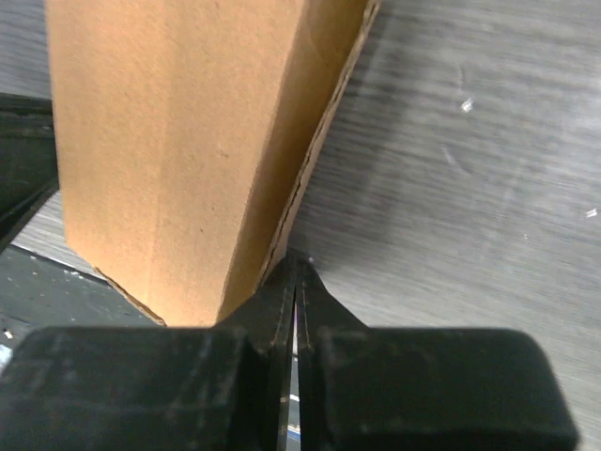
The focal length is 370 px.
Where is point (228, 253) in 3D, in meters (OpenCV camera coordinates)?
(-0.020, 0.008, 0.102)

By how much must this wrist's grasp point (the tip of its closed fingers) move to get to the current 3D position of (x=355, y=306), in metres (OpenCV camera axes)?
(0.025, 0.016, 0.003)

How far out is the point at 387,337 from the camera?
3.4cm

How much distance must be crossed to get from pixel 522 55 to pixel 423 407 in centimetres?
9.9

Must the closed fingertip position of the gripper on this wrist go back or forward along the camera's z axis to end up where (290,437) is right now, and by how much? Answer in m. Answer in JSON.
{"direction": "forward", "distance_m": 0.052}

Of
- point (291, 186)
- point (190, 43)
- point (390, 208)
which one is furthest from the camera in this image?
point (390, 208)

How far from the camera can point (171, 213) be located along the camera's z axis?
0.11 metres

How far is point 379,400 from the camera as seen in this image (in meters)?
0.03

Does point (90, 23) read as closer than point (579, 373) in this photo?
Yes

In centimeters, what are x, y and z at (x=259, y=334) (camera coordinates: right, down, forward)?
(-0.9, 2.3, 7.6)

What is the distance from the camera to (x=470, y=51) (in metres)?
0.10

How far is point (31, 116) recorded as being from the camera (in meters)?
0.12

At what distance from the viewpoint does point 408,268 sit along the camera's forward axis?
5.33 inches

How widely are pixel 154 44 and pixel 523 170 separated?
10.6cm

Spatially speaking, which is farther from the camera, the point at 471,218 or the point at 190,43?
the point at 471,218

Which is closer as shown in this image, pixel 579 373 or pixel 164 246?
pixel 164 246

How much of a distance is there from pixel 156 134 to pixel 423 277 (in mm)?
102

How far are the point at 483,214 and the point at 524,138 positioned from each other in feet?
0.09

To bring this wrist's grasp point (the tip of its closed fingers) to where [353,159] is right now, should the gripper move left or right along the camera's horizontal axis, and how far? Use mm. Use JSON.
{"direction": "right", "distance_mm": 20}

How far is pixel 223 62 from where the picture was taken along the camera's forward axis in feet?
0.26

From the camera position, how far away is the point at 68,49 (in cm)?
10.3

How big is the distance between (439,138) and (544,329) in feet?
0.26

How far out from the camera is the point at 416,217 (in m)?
0.12

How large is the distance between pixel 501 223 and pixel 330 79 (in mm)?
72

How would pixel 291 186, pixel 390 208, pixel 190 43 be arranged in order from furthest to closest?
pixel 390 208 → pixel 291 186 → pixel 190 43

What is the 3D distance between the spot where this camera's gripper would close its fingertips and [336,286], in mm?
18

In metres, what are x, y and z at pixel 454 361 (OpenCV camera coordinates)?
(0.014, 0.012, 0.033)
